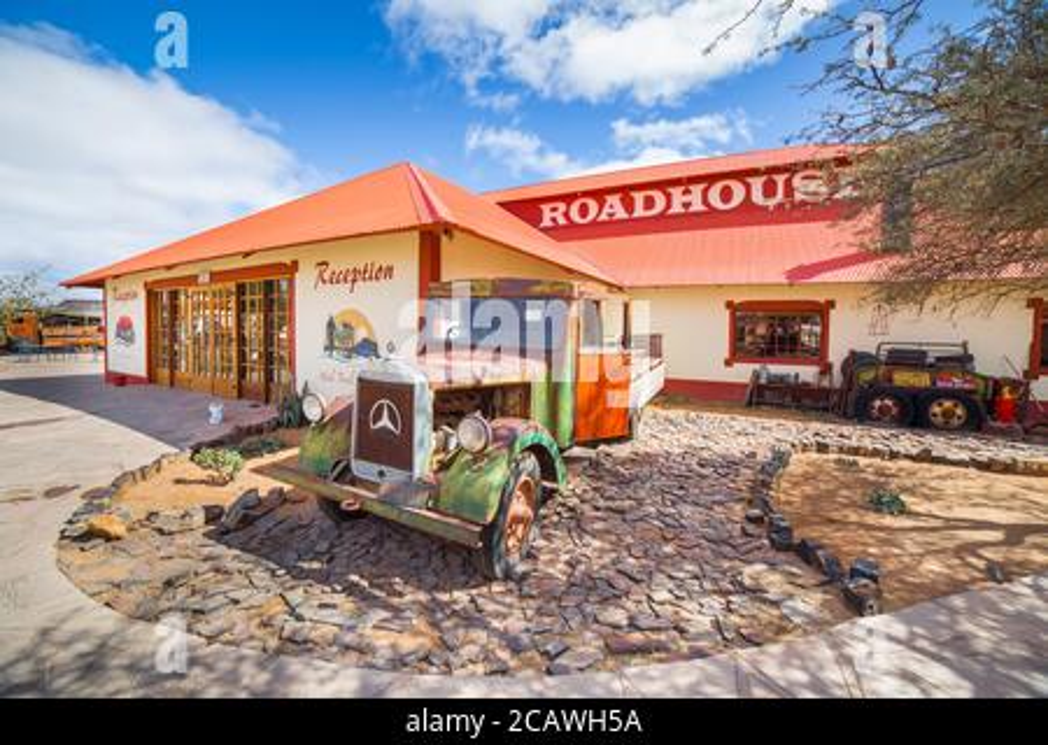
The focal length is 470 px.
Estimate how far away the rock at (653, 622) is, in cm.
287.8
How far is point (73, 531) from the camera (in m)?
3.801
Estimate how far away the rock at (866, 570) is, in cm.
322.9
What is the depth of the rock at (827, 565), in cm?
342.5
